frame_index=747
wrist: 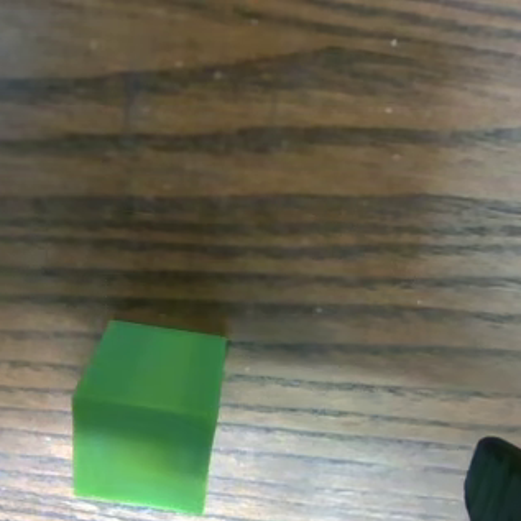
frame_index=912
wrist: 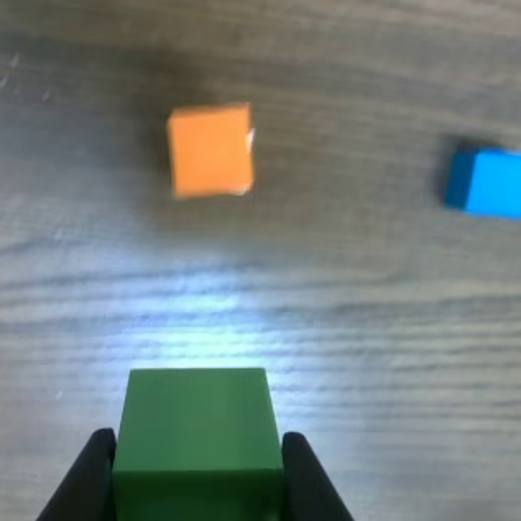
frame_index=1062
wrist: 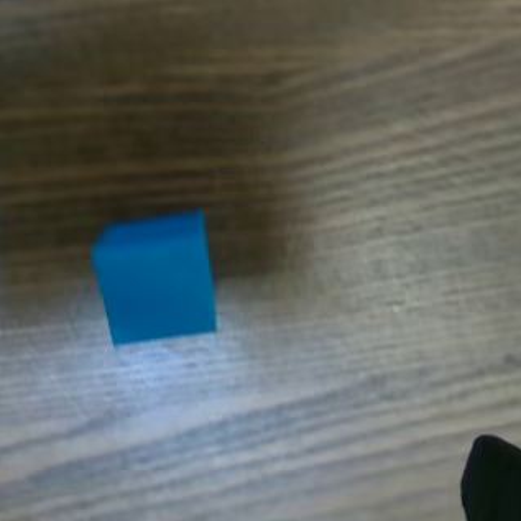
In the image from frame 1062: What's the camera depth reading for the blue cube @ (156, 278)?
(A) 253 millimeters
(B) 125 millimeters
B
